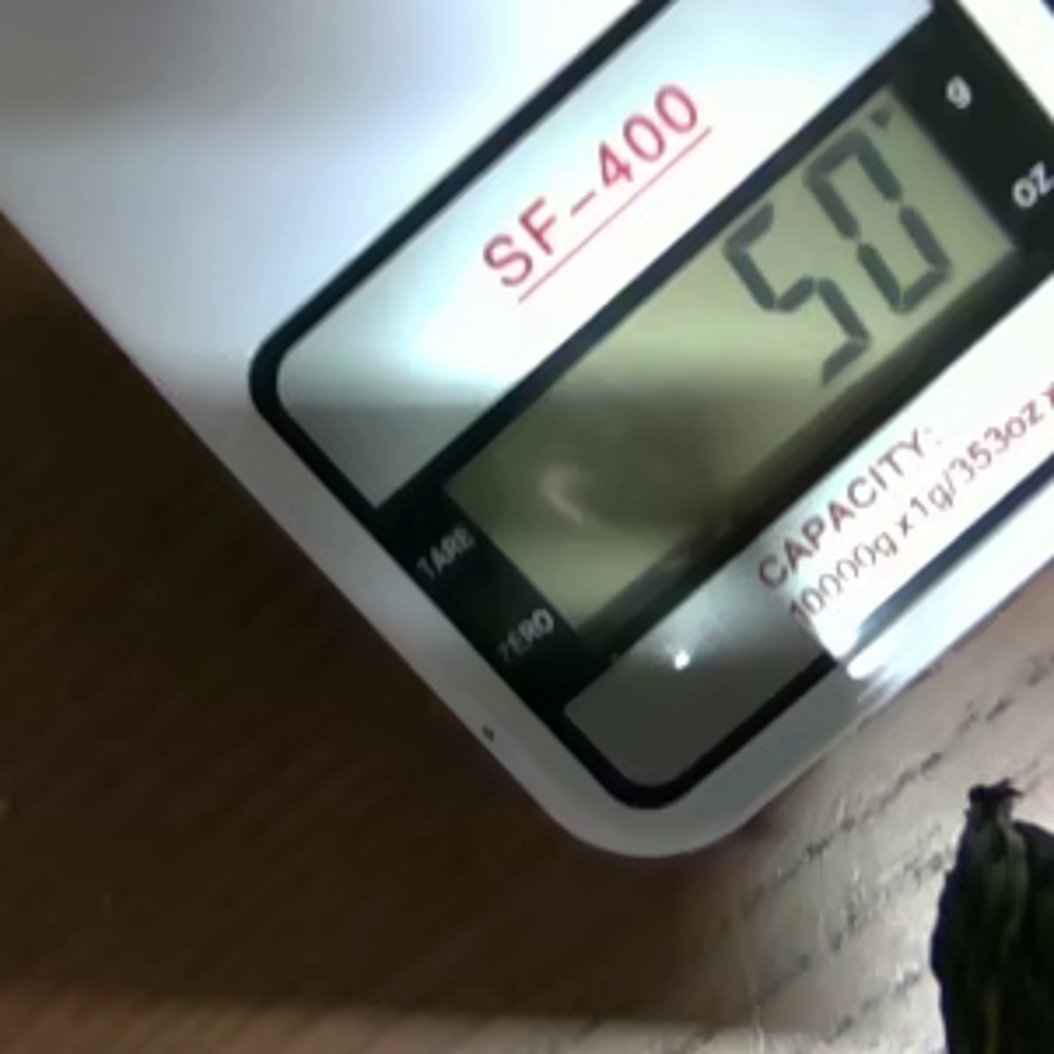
### Looking at the picture, what's the actual width of the display?
A. 20 mm
B. 9 mm
A

### Say the depth of the scale.
A. 60 mm
B. 99 mm
C. 37 mm
D. 162 mm
B

### Give me the direct distance from the display @ 684,418 to the scale @ 695,225. No need to be exact.
17 mm.

